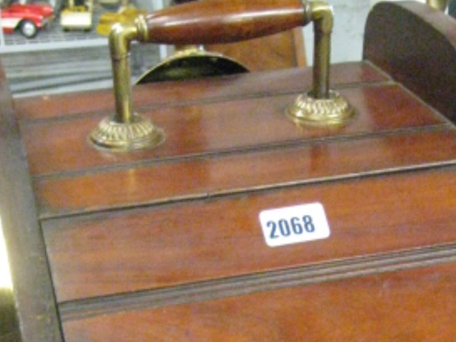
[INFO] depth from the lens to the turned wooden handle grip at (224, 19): 38.8 inches
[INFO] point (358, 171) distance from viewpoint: 38.4 inches
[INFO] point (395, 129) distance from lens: 39.9 inches
